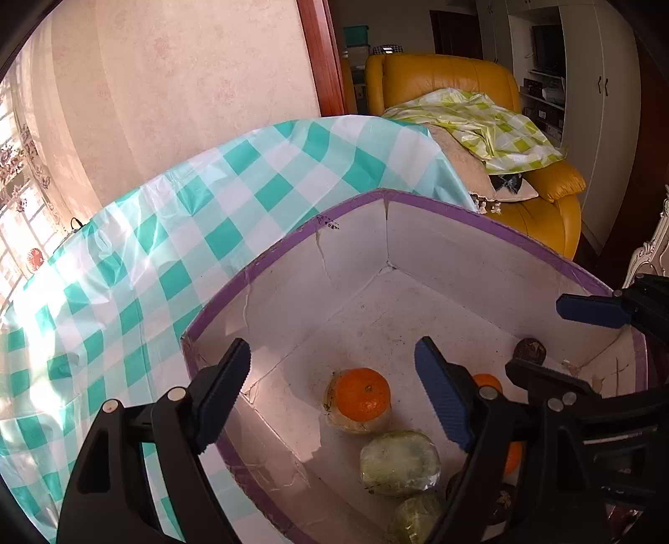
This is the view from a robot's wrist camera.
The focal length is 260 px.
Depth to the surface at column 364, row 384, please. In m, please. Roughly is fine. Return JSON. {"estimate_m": 0.17}
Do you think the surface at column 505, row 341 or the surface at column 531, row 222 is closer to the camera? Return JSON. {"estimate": "surface at column 505, row 341"}
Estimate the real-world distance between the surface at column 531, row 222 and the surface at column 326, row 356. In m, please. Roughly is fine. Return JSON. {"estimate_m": 0.83}
